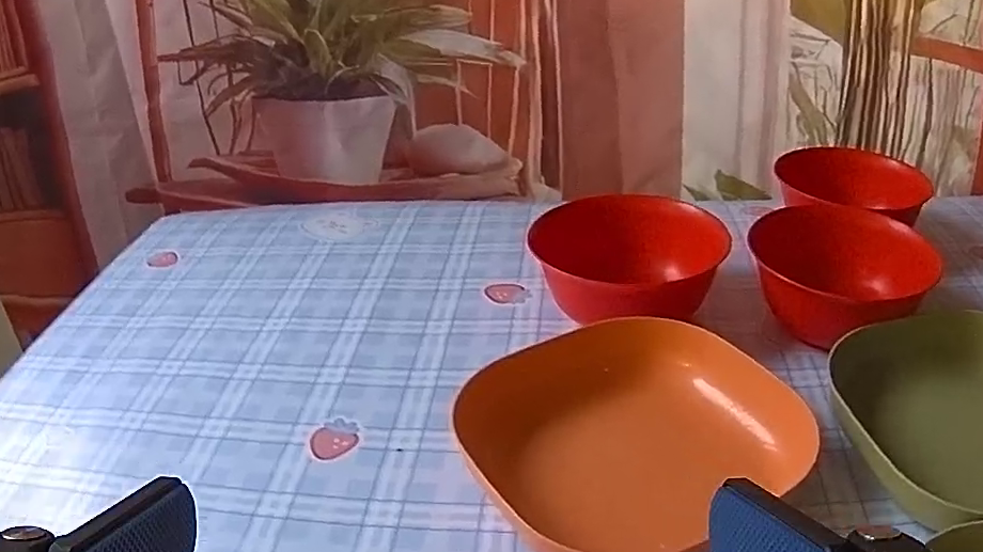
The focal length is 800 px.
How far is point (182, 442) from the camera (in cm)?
38.9
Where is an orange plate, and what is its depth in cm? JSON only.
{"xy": [603, 435], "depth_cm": 35.6}
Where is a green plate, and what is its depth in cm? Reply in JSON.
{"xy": [971, 415], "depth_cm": 33.1}
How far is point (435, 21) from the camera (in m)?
0.646
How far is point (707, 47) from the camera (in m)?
0.617
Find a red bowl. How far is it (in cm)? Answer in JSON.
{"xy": [614, 256], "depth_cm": 47.2}
